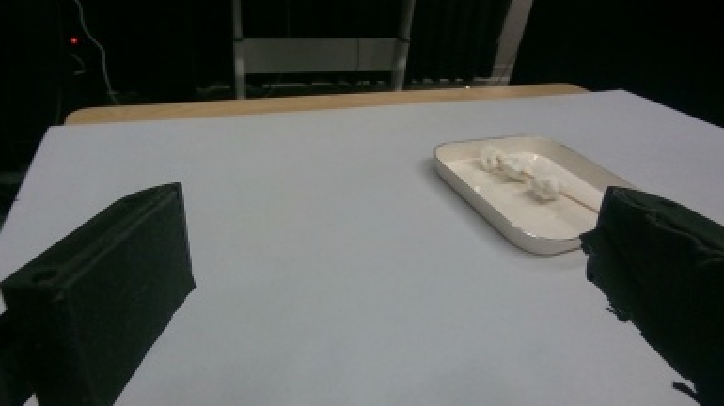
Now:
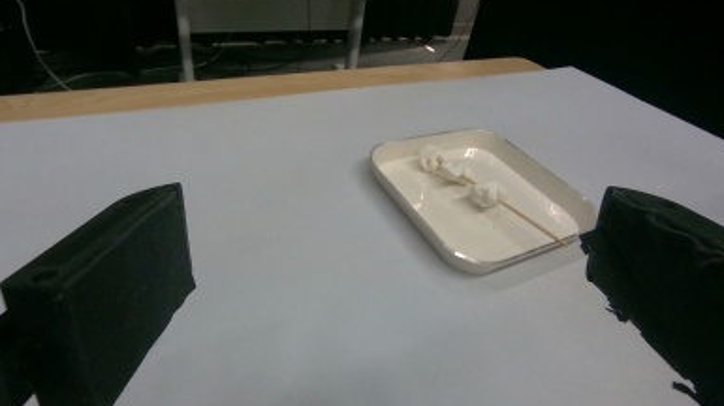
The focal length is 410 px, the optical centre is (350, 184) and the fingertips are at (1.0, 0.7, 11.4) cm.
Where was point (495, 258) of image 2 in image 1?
[565, 236]
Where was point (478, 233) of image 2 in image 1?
[542, 221]
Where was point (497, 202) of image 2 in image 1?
[558, 193]
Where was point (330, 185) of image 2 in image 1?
[396, 178]
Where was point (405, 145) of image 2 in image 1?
[465, 147]
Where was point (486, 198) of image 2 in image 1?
[547, 189]
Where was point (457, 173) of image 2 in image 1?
[518, 169]
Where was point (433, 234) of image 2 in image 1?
[502, 218]
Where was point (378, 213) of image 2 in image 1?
[444, 202]
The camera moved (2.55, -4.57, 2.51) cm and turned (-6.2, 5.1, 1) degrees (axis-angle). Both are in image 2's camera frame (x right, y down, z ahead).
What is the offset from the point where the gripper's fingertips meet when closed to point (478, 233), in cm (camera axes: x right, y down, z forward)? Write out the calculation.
Match in image 1: (542, 221)
Lens distortion: small
With the camera's turn undone = (542, 221) rotated by (6.2, -5.1, -1) degrees = (499, 173)
Shift in y = 173 - 233 = -60 px
Pixels from centre = 173 - 184 = -11 px
Depth = (focal length * move down - pixels from centre * move ahead) / shift = (410 * (-4.57) - (-11) * 2.51) / (-60) = (-1873.7 - (-27.61)) / (-60) = -1846.09 / (-60) = 30.8 cm
Right of the camera = (x - centre x) * depth / focal length = (478 - 350) * 30.8 / 410 = 9.6 cm
Down from the camera = (y - centre y) * depth / focal length = (233 - 184) * 30.8 / 410 = 3.7 cm
From the fingertips = (right, down, depth) - fingertips = (9.6, 3.7, 30.8) - (1.0, 0.7, 11.4) = (8.6, 3.0, 19.4) cm
Between the fingers? no
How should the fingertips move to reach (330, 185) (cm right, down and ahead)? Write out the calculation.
Match in image 1: (396, 178)
Lens distortion: small
With the camera's turn undone = (396, 178) rotated by (6.2, -5.1, -1) degrees = (359, 133)
Shift in y = 133 - 185 = -52 px
Pixels from centre = 133 - 184 = -51 px
Depth = (focal length * move down - pixels from centre * move ahead) / shift = (410 * (-4.57) - (-51) * 2.51) / (-52) = (-1873.7 - (-128.01)) / (-52) = -1745.69 / (-52) = 33.6 cm
Right of the camera = (x - centre x) * depth / focal length = (330 - 350) * 33.6 / 410 = -1.6 cm
Down from the camera = (y - centre y) * depth / focal length = (185 - 184) * 33.6 / 410 = 0.1 cm
From the fingertips = (right, down, depth) - fingertips = (-1.6, 0.1, 33.6) - (1.0, 0.7, 11.4) = (-2.6, -0.6, 22.2) cm
Between the fingers? no
